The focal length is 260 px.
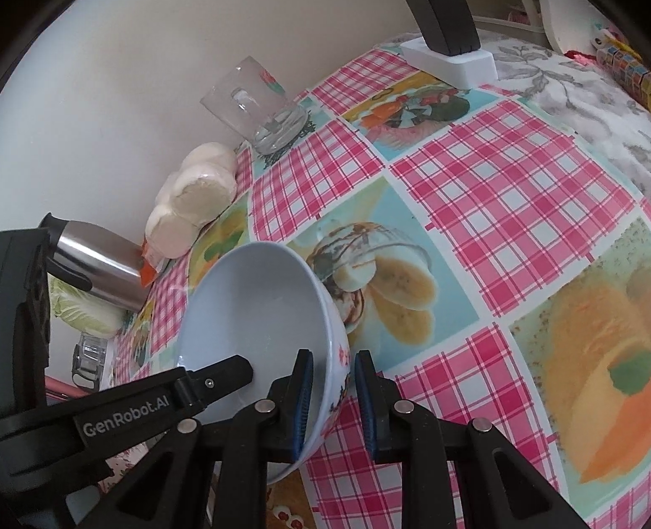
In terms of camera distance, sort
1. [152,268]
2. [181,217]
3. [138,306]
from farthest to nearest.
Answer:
[138,306], [152,268], [181,217]

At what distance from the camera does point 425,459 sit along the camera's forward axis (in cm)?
4.5

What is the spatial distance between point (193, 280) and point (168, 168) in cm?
30.2

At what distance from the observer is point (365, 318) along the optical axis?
0.13 meters

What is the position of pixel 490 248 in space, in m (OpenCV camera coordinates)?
(0.081, -0.010, 0.108)

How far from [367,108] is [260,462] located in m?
0.27

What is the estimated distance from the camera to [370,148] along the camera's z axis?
18.8 centimetres

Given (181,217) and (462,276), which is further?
(181,217)

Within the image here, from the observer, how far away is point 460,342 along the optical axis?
0.328 feet

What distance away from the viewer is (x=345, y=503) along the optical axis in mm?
90

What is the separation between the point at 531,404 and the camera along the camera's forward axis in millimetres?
69

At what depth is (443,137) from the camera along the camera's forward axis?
15.2cm

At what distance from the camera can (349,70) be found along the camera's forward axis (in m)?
0.29

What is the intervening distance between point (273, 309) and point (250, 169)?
0.25 meters

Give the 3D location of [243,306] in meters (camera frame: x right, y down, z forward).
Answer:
(-0.047, 0.023, 0.140)

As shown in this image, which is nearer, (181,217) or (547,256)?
(547,256)

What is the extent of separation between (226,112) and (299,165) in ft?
0.40

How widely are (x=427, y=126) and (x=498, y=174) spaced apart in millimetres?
73

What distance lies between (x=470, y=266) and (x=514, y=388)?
6.1 centimetres

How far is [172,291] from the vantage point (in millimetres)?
300

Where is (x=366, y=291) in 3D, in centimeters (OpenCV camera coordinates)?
(2.3, 1.5, 14.0)

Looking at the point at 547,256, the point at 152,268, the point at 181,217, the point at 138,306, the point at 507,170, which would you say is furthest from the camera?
the point at 138,306

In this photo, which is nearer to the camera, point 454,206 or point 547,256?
point 547,256
